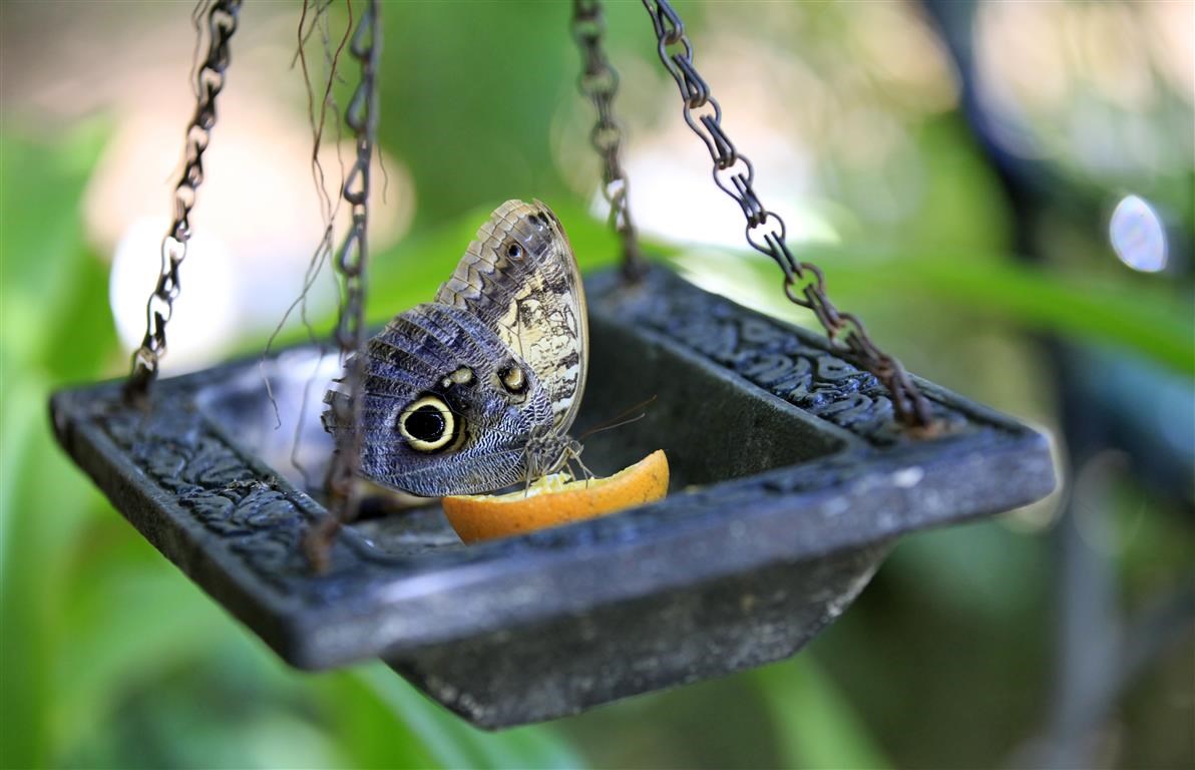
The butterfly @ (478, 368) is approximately 7.1 centimeters in width.
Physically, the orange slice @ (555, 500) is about 6.6 centimeters in length.
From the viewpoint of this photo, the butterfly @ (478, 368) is 64.6 centimeters away.
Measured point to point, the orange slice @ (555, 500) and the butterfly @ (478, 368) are 6.5 centimeters apart.
